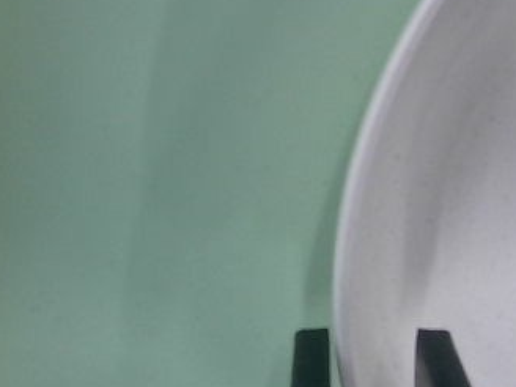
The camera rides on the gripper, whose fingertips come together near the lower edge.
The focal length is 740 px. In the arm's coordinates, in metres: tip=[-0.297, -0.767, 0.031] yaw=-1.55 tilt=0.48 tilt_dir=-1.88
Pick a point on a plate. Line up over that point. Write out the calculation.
Plate: at (505, 219)
Where the gripper would land: (377, 378)
Offset right in the picture ~ 0.046 m
Offset up in the picture ~ 0.022 m
Picture right, in the arm's axes = (cos(yaw), sin(yaw)) = (cos(-1.55), sin(-1.55)) = (0.021, -1.000)
Picture up, in the arm's axes = (-sin(yaw), cos(yaw)) = (1.000, 0.021)
Move = offset right * picture right + offset up * picture up = 0.046 * (0.021, -1.000) + 0.022 * (1.000, 0.021) = (0.023, -0.046) m
Goal = tip + move = (-0.297, -0.767) + (0.023, -0.046) = (-0.274, -0.813) m
Length of the move = sqrt(0.023**2 + (-0.046)**2) = 0.051 m
Lined up before moving (within 0.02 m)? 0.051 >= 0.02, so no
